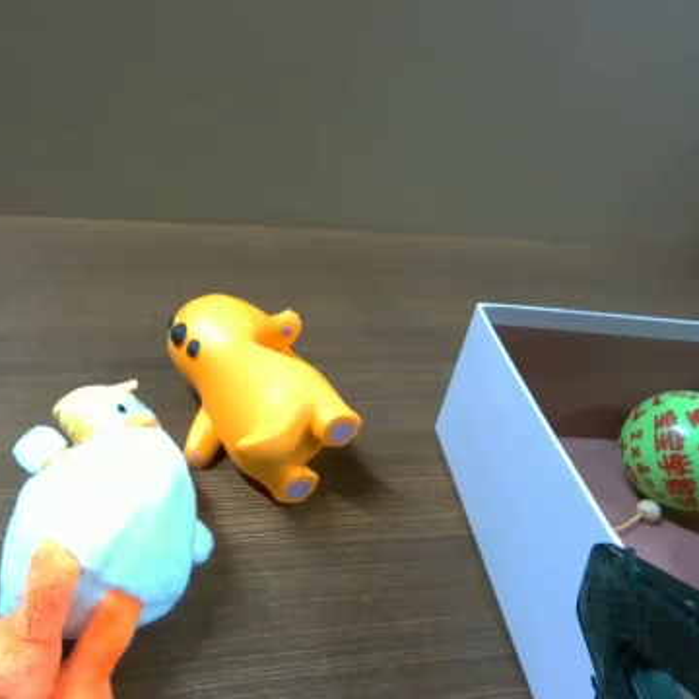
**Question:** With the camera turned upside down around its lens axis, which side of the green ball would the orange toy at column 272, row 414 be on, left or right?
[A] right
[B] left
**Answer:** [A]

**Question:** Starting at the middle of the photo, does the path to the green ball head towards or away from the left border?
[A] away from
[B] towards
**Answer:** [A]

